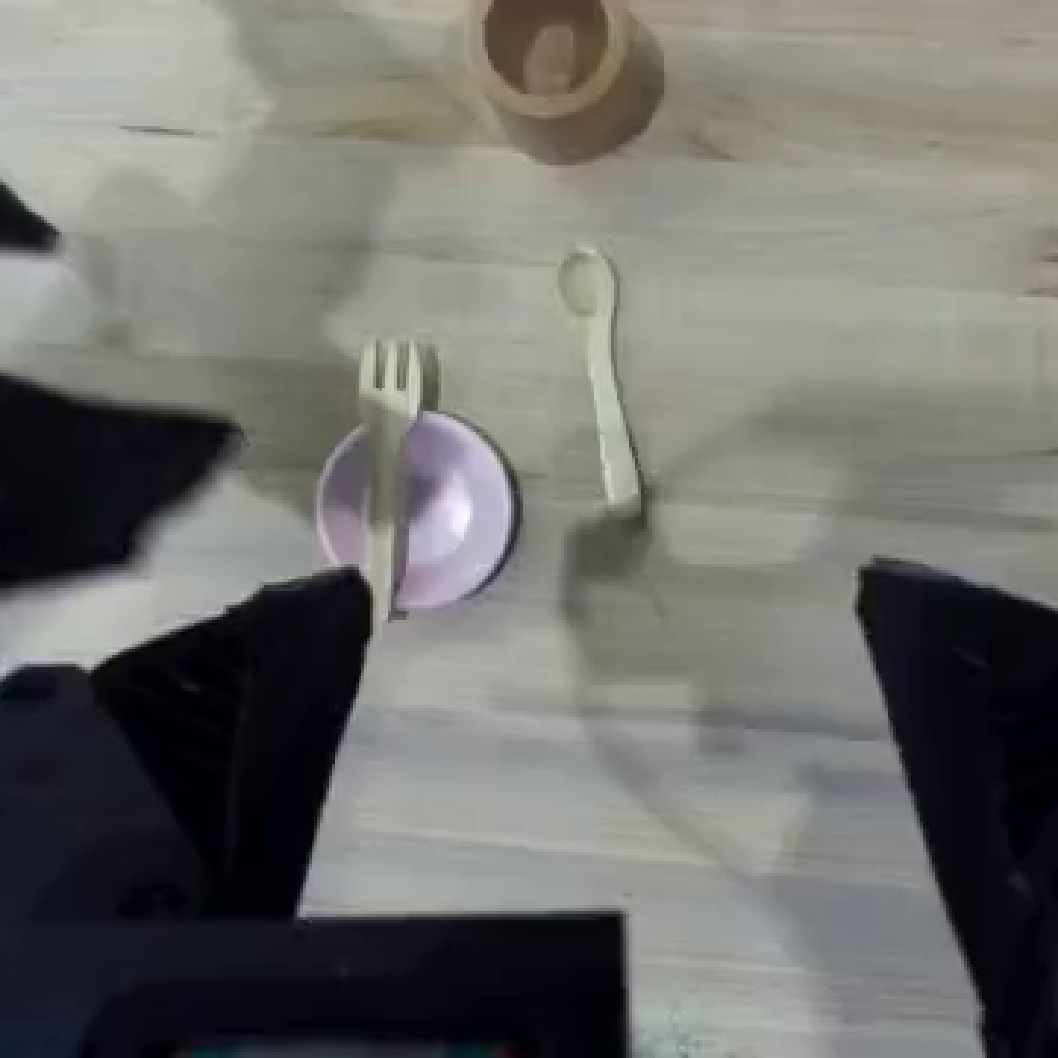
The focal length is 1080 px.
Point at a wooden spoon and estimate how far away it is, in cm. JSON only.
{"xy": [601, 374], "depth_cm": 42.8}
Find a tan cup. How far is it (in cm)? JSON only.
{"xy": [548, 69], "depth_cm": 41.2}
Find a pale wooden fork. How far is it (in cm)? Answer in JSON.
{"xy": [383, 468], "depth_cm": 42.4}
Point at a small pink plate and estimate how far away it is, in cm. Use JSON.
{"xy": [448, 506], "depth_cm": 43.3}
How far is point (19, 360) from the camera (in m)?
0.450
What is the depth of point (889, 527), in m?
0.425
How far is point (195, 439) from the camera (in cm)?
29.5
